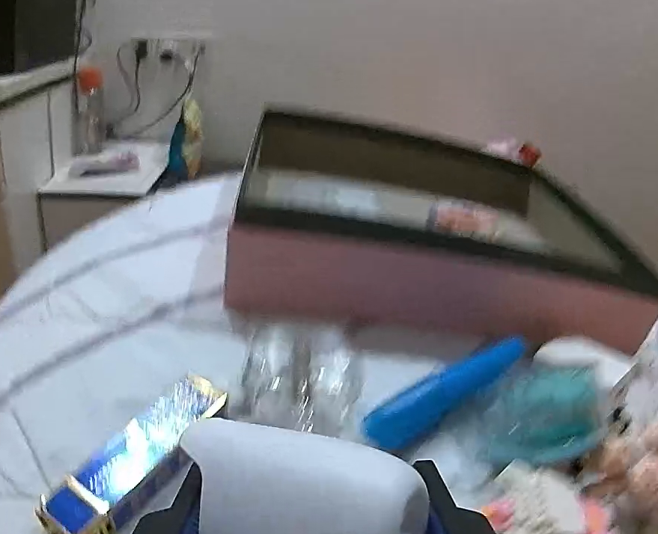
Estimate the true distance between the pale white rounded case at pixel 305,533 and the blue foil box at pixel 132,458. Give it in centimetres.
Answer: I'd say 8.2 centimetres.
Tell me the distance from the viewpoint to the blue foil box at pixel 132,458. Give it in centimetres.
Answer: Its depth is about 13.0 centimetres.
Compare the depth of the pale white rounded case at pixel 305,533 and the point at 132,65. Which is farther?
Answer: The point at 132,65 lies farther out.
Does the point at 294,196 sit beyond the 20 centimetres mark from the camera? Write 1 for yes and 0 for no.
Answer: 1
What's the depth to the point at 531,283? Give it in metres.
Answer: Looks like 0.238 metres.
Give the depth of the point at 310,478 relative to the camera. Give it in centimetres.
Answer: Approximately 8.2 centimetres.
